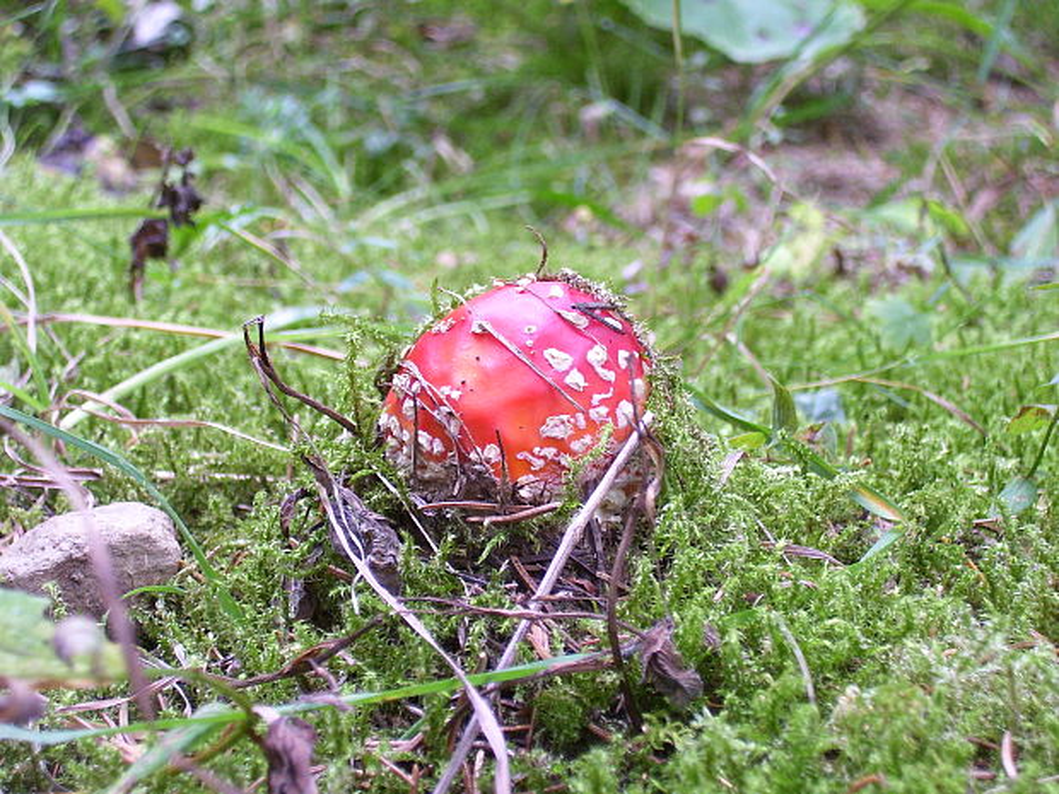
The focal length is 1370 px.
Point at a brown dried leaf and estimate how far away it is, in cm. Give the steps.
Pixel: (668, 665)
Edges: (648, 629), (687, 704)
Apparent size = √((687 − 648)² + (704 − 629)²) = 85 px
Real size ≈ 1.6 cm
Depth = focal length × real size ÷ apparent size = 1370 × 1.6 ÷ 85 = 25.8 cm
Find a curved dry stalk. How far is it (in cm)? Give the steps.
Pixel: (366, 557)
Edges: (243, 328), (509, 793)
Apparent size = √((509 − 243)² + (793 − 328)²) = 536 px
Real size ≈ 11.4 cm
Depth = focal length × real size ÷ apparent size = 1370 × 11.4 ÷ 536 = 29.1 cm
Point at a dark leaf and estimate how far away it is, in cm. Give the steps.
Pixel: (159, 227)
Edges: (134, 299), (192, 151)
Apparent size = √((192 − 134)² + (299 − 151)²) = 159 px
Real size ≈ 5.1 cm
Depth = focal length × real size ÷ apparent size = 1370 × 5.1 ÷ 159 = 43.9 cm
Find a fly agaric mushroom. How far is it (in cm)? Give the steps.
Pixel: (516, 391)
Edges: (390, 456), (636, 330)
Apparent size = √((636 − 390)² + (456 − 330)²) = 276 px
Real size ≈ 6.0 cm
Depth = focal length × real size ÷ apparent size = 1370 × 6.0 ÷ 276 = 29.8 cm
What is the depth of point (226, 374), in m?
0.414
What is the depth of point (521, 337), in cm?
29.9
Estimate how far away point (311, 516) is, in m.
0.309
